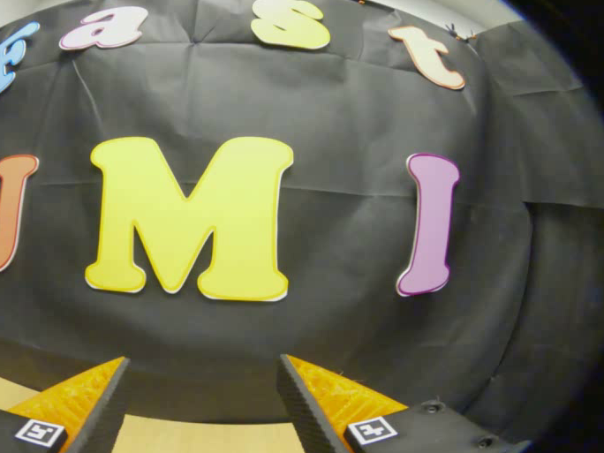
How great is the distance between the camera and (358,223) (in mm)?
505

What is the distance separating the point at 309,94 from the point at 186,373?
0.66 meters

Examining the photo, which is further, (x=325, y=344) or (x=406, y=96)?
(x=406, y=96)

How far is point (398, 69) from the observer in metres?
0.60

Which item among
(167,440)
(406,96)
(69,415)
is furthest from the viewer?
(406,96)

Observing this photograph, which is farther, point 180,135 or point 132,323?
point 180,135

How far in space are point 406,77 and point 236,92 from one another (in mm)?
447

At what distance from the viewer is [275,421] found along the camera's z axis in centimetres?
49.0

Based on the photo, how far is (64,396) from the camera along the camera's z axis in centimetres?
6.2

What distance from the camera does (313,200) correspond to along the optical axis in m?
0.49

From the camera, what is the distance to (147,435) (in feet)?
1.19

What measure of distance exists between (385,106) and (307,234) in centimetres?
38.3

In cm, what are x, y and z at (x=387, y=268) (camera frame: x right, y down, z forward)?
(16.4, 8.2, 51.2)

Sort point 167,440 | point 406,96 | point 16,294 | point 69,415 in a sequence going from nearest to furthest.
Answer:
1. point 69,415
2. point 16,294
3. point 167,440
4. point 406,96

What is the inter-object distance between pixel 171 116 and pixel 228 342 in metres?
0.47

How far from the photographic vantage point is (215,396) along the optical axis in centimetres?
43.5

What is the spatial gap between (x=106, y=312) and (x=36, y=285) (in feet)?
0.56

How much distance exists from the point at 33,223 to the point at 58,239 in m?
0.08

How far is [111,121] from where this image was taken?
410mm

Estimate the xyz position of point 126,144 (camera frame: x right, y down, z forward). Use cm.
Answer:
(-29.8, -17.7, 41.4)

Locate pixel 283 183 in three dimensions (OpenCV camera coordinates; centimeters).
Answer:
(-3.0, -8.4, 48.0)

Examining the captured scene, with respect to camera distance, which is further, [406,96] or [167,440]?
[406,96]

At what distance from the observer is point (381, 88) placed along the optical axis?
57.9 cm
